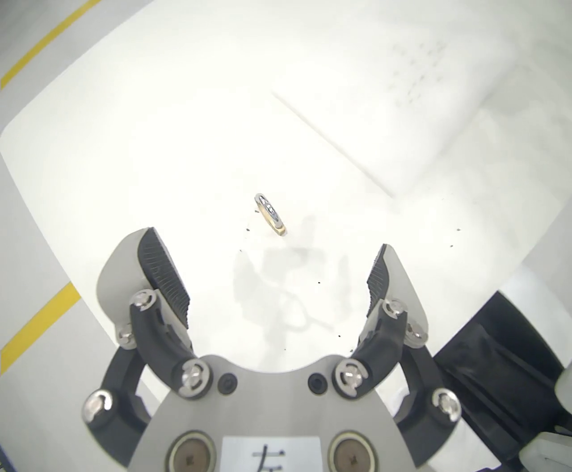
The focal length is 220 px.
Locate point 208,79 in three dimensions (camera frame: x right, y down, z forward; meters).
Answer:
(-0.087, -0.196, 0.258)

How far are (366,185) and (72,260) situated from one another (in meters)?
0.362

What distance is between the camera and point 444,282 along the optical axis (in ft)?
0.798

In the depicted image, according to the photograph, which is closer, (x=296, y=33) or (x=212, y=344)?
(x=212, y=344)

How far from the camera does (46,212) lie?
0.248m

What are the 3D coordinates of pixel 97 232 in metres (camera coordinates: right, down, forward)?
(-0.216, -0.006, 0.246)

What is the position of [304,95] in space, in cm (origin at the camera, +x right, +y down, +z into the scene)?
(3.2, -17.2, 25.5)

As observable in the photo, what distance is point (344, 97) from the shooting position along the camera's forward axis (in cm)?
25.5

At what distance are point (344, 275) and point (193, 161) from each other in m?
0.222

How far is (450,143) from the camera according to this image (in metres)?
0.251

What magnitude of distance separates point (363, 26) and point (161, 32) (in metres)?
0.269

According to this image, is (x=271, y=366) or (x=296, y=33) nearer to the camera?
(x=271, y=366)

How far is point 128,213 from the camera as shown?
0.247 meters

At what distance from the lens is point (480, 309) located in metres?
0.241

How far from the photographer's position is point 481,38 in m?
0.259

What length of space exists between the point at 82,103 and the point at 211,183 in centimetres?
20.8

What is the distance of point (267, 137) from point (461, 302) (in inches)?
11.92

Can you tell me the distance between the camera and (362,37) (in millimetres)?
260

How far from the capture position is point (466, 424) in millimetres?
503

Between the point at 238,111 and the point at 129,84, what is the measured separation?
0.488 feet
